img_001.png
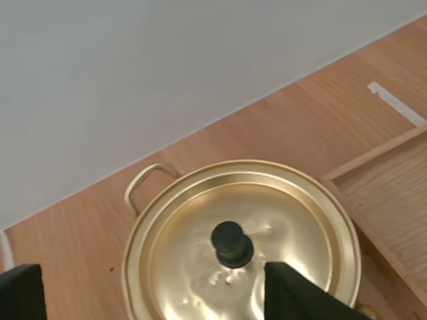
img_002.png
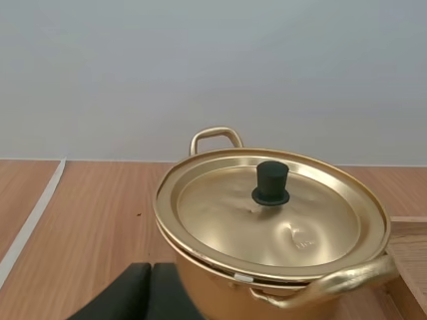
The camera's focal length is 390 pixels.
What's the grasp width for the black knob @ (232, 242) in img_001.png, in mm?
25

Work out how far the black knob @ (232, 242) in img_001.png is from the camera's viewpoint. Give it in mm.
255

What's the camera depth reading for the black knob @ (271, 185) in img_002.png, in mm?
272

